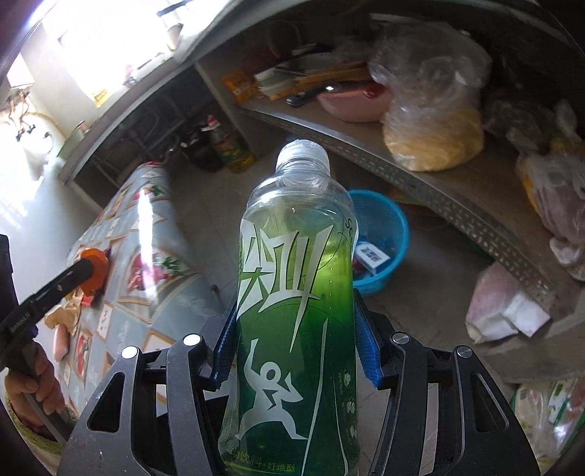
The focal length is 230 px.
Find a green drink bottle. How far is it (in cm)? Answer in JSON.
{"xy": [291, 413], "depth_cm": 6.2}
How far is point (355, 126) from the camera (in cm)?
44.6
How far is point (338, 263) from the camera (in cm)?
9.8
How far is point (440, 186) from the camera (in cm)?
29.3
